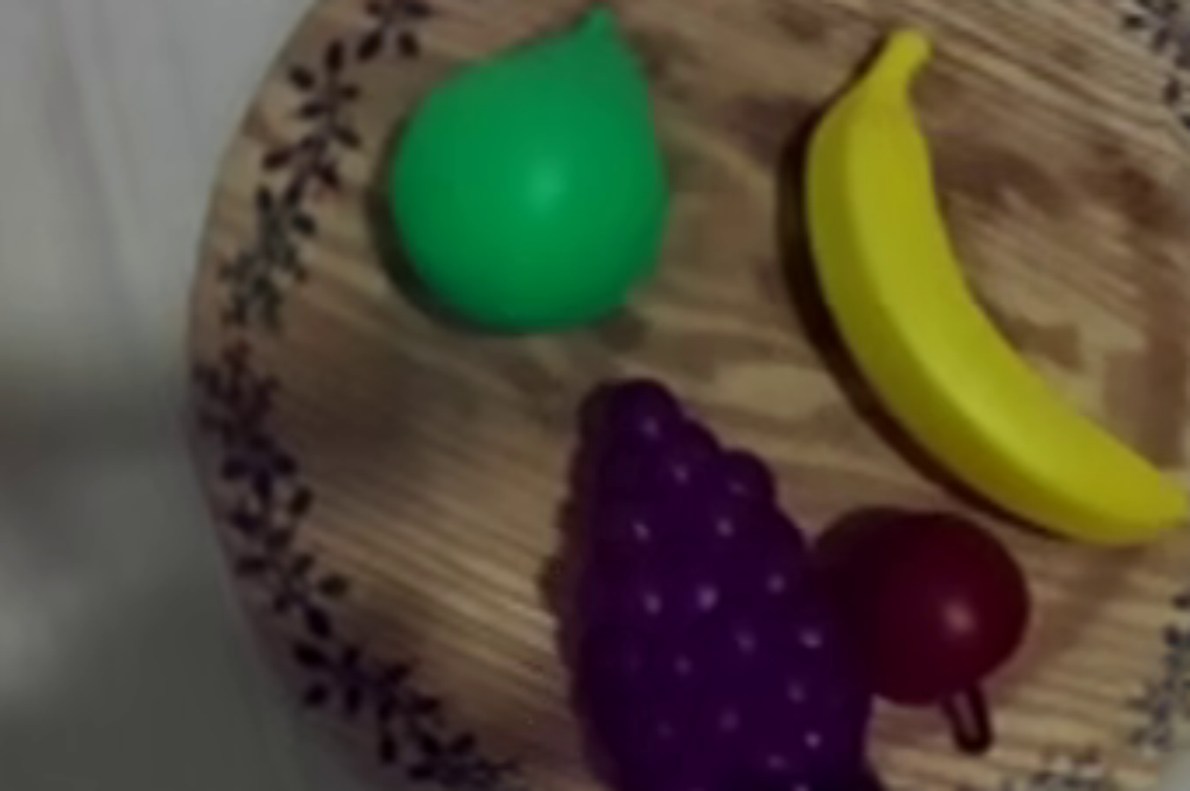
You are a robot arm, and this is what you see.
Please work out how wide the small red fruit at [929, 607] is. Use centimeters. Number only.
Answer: 4.5
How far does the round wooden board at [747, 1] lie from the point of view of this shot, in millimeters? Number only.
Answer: 361
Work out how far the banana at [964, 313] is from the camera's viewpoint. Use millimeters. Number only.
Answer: 339
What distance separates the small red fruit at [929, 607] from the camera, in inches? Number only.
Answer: 13.1
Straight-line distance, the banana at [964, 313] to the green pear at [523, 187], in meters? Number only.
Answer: 0.115
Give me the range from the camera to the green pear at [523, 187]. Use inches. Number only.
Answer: 11.6
